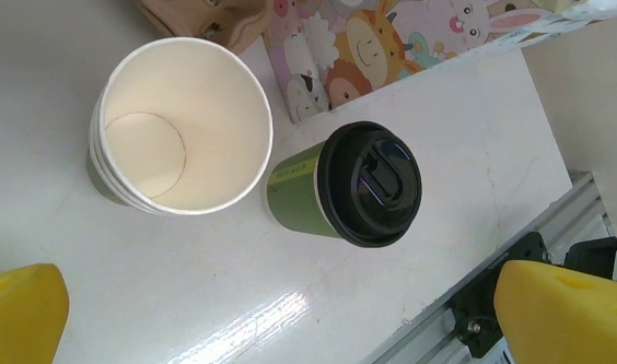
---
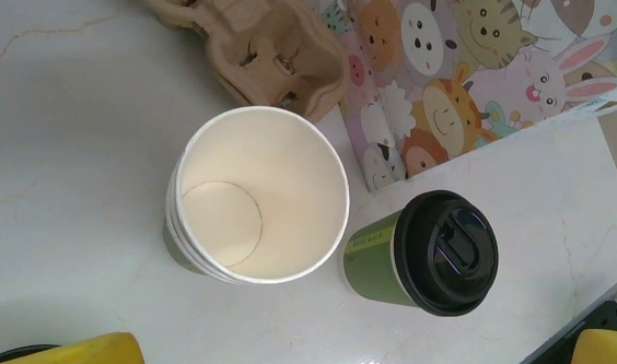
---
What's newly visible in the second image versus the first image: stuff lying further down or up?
up
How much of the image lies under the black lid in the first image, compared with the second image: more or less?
more
